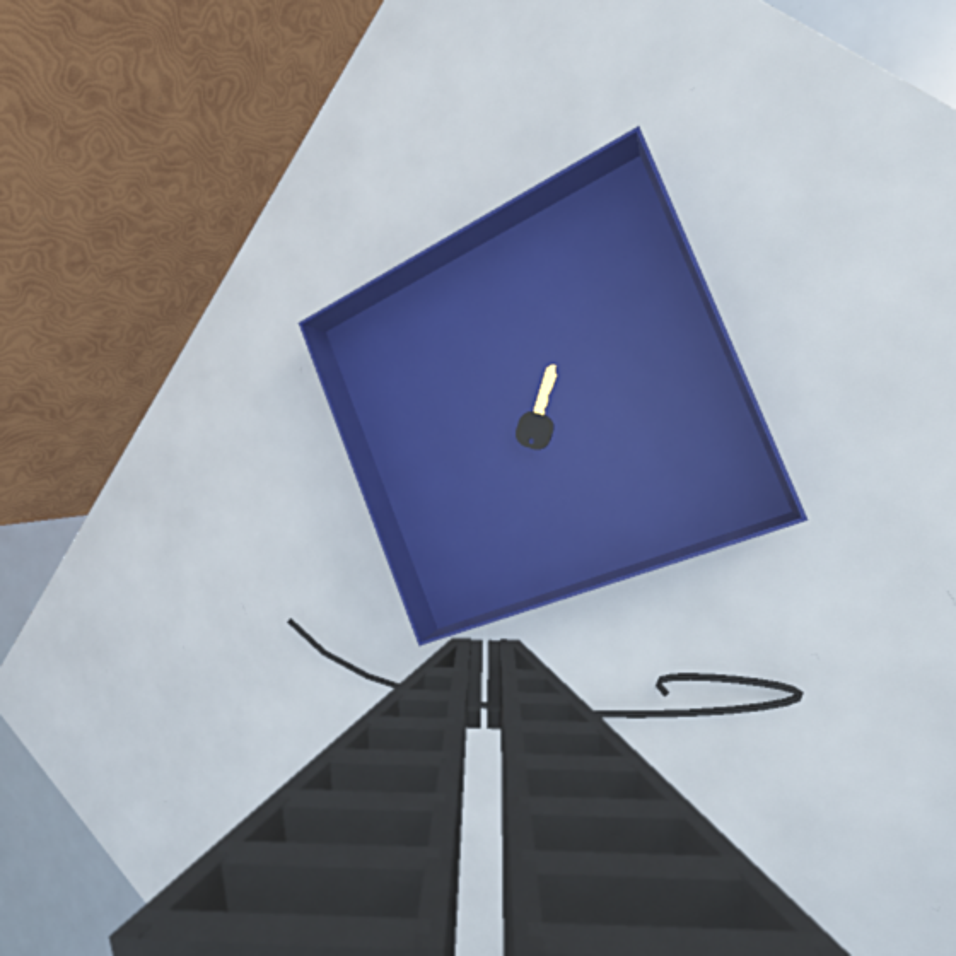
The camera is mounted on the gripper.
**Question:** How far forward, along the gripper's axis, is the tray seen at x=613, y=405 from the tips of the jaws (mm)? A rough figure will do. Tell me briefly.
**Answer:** 274 mm in the pointing direction.

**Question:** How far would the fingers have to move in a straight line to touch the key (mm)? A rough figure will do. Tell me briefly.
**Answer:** Around 285 mm, I'd say.

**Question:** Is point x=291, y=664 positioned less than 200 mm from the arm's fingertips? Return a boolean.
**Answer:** False

